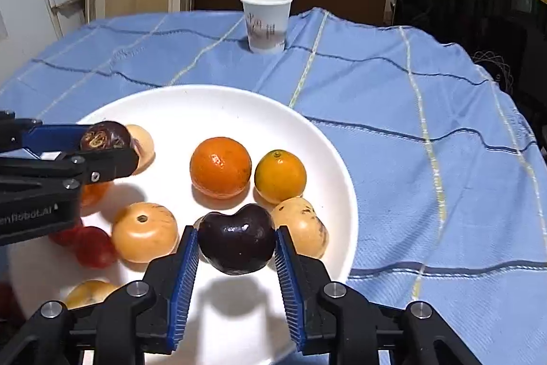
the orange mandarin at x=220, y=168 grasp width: 0.04 m
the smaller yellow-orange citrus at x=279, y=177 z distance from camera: 0.20 m
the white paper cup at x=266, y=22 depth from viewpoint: 0.37 m
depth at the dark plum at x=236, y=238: 0.11 m
